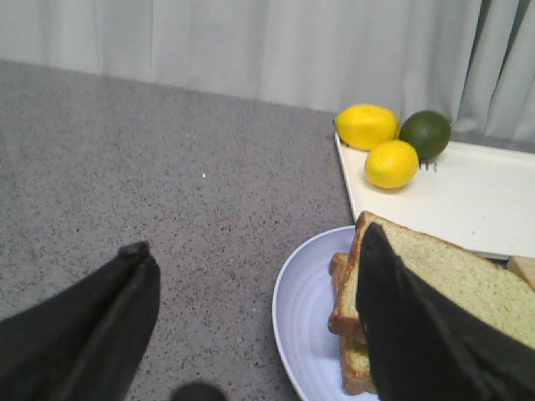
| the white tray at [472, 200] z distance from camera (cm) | 50.2 |
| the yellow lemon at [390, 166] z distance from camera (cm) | 47.5 |
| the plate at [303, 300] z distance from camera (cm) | 32.7 |
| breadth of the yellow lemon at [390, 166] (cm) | 6.2 |
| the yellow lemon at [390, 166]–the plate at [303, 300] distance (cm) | 21.8 |
